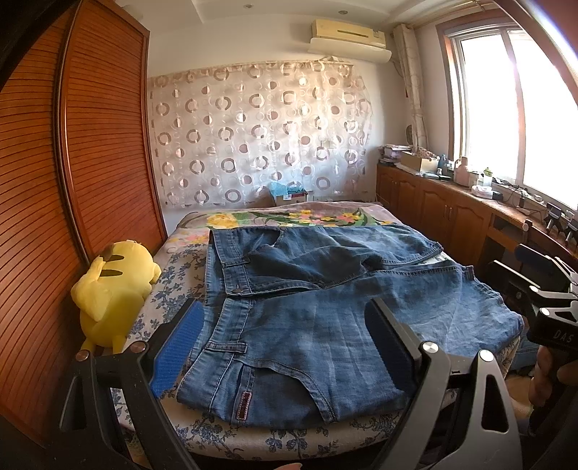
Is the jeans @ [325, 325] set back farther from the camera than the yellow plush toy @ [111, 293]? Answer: No.
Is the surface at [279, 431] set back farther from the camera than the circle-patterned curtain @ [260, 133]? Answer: No.
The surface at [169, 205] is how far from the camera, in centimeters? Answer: It's 209.2 centimeters away.
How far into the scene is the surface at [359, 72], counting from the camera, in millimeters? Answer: Estimated at 1718 millimeters.
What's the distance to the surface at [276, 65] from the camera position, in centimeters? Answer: Depth: 164.0 centimeters.
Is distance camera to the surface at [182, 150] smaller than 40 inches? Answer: No.
